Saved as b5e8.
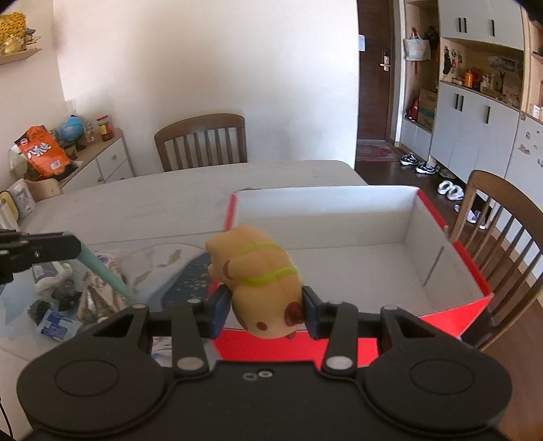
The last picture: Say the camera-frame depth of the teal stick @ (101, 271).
Approximately 18.9 centimetres.
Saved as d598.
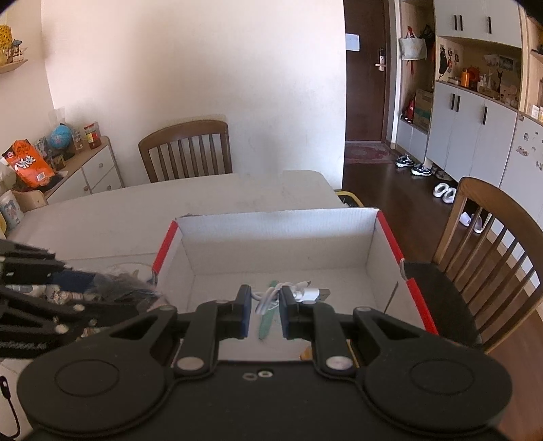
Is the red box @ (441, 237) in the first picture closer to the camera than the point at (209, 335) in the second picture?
No.
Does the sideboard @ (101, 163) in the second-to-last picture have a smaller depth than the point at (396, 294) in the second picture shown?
No.
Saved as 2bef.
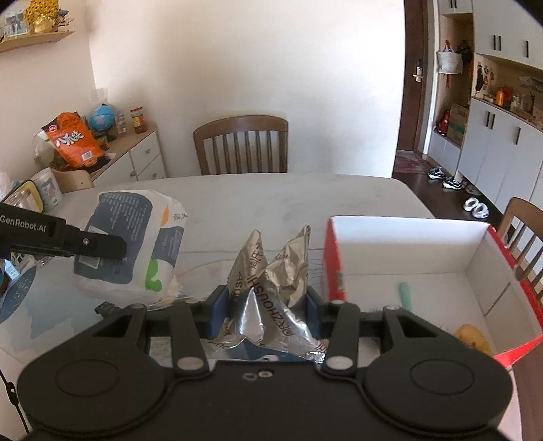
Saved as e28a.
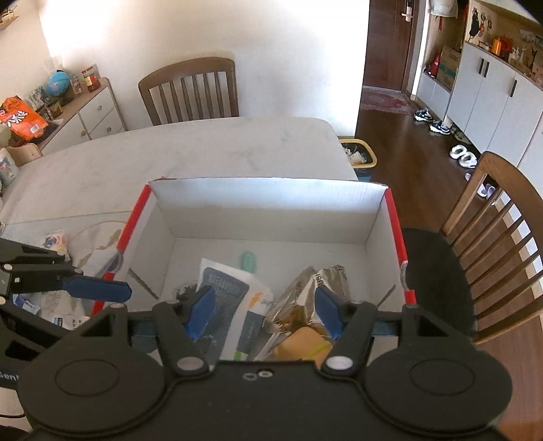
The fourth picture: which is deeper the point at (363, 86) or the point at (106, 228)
The point at (363, 86).
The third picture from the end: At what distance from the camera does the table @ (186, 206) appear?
Approximately 56.6 centimetres.
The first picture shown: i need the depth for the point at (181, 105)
Approximately 113.7 centimetres.
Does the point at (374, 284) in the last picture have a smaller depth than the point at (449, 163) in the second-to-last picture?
Yes.
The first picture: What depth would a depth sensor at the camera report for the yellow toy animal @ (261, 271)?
Approximately 12.6 centimetres.
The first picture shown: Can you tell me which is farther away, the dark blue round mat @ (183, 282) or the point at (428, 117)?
The point at (428, 117).
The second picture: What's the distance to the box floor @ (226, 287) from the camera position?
Approximately 37.1 centimetres.
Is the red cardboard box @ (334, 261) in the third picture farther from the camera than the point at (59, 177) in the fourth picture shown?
No.
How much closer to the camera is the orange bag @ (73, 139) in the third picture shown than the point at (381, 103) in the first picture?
195.1 centimetres.
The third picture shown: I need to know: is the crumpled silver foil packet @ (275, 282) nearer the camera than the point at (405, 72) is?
Yes.
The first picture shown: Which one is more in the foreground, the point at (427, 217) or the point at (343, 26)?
The point at (427, 217).
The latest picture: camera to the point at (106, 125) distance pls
Approximately 103.7 centimetres.
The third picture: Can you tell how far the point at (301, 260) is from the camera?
Approximately 13.6 centimetres.
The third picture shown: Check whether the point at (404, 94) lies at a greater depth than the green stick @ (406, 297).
Yes.
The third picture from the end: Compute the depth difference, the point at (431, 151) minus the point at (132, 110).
Approximately 90.8 centimetres.
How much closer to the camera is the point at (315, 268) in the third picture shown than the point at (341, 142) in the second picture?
87.9 centimetres.
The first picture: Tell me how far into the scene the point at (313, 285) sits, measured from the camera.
Approximately 34.5 centimetres.
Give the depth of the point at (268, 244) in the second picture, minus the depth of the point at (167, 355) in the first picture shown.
9.7 centimetres.
